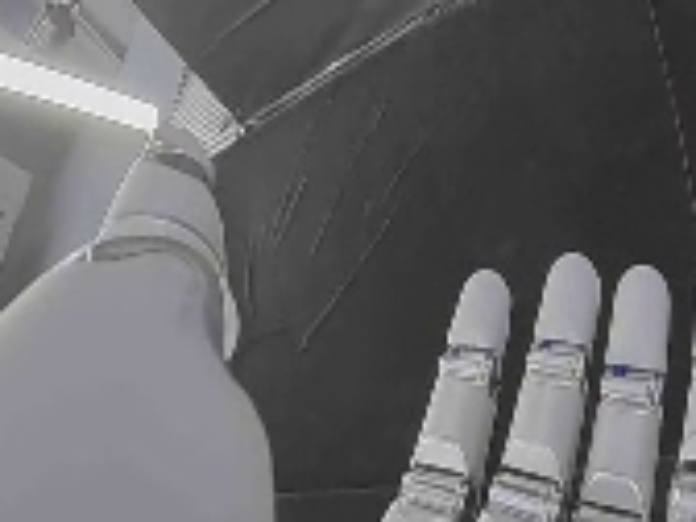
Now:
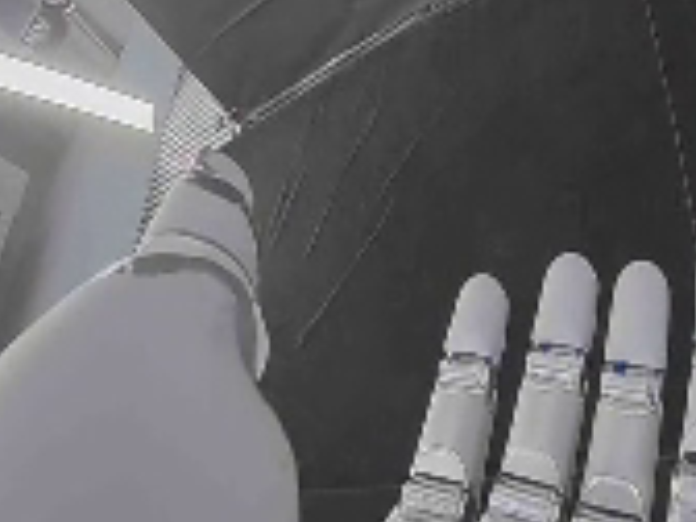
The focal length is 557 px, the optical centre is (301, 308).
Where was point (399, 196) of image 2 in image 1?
[403, 198]
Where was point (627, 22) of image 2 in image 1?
[631, 25]
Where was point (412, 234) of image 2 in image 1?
[416, 235]
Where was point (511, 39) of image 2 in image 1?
[515, 41]
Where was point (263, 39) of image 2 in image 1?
[267, 41]
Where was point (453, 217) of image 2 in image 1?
[457, 218]
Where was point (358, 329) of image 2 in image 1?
[362, 330]
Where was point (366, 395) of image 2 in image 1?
[370, 396]
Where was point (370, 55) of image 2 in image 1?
[374, 58]
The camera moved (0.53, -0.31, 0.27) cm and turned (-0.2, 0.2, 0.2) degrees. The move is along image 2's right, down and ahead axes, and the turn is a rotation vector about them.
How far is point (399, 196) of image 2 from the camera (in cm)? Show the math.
Match in image 1: (403, 198)
Lens distortion: too large to triangulate
Estimated depth ≈ 110.2 cm
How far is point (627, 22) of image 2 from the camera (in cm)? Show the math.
Match in image 1: (631, 25)
Lens distortion: too large to triangulate
Estimated depth ≈ 86.4 cm
